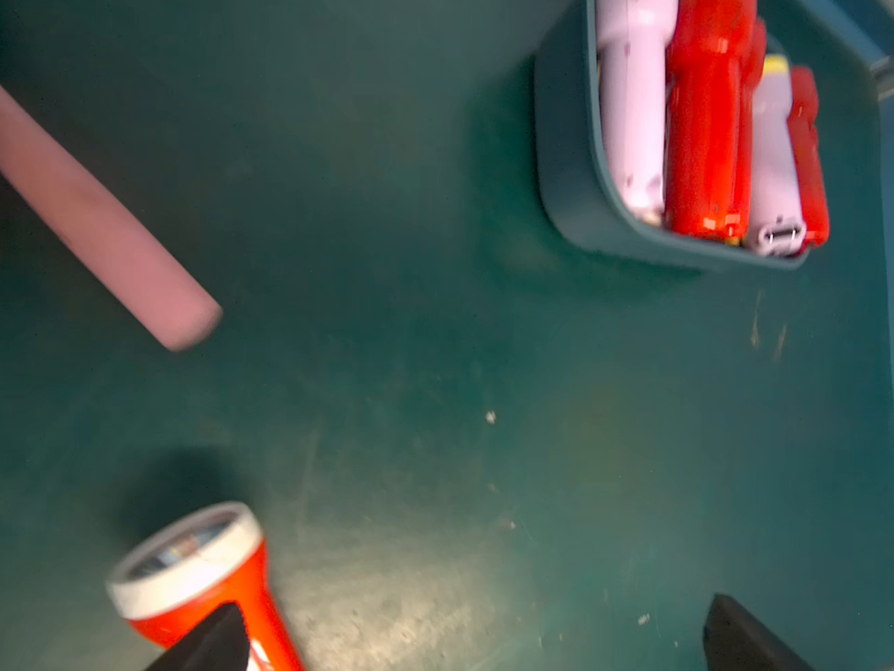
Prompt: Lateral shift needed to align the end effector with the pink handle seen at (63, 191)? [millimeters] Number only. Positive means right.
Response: -144

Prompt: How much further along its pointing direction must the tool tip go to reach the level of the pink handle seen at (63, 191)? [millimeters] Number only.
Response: 102

